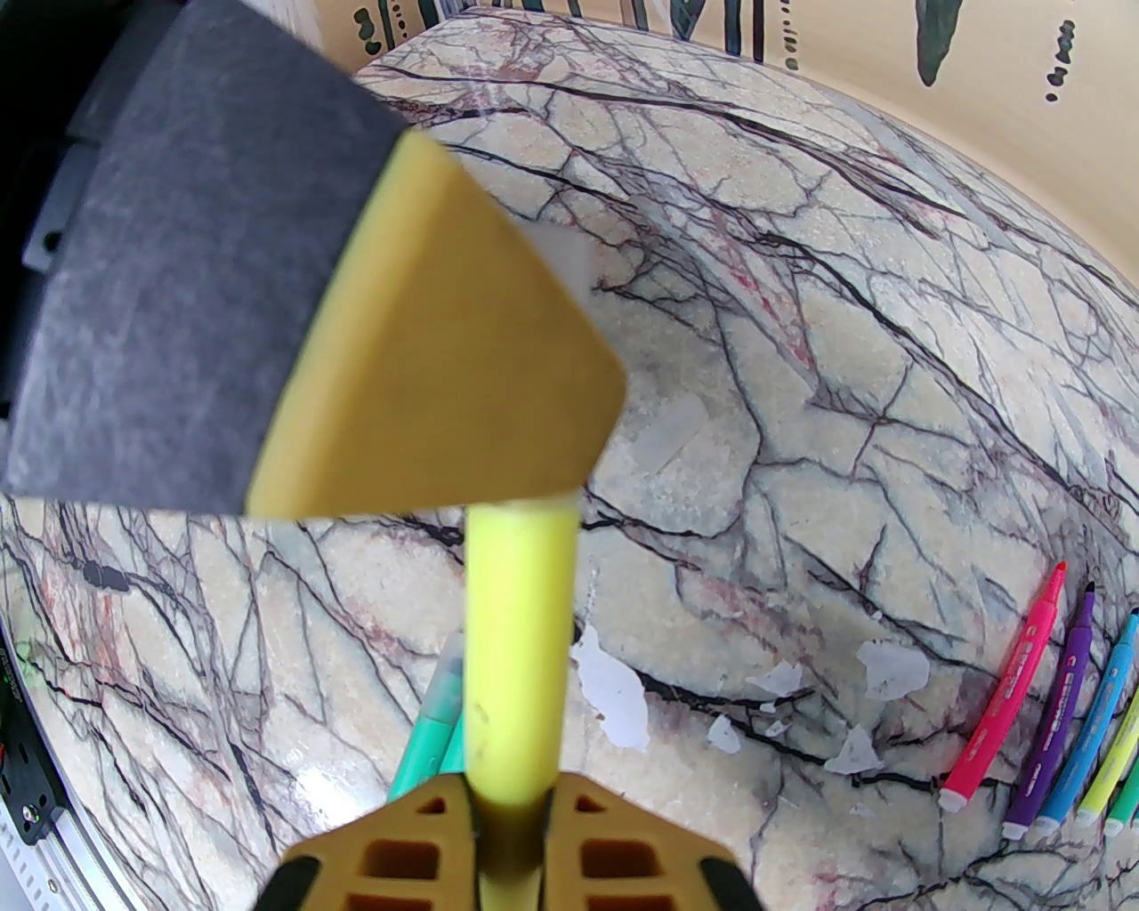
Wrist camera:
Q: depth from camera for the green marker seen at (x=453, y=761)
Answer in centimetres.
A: Roughly 19.6cm
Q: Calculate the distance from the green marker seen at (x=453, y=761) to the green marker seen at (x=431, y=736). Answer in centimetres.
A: Roughly 1.3cm
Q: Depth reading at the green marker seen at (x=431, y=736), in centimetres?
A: Roughly 20.2cm
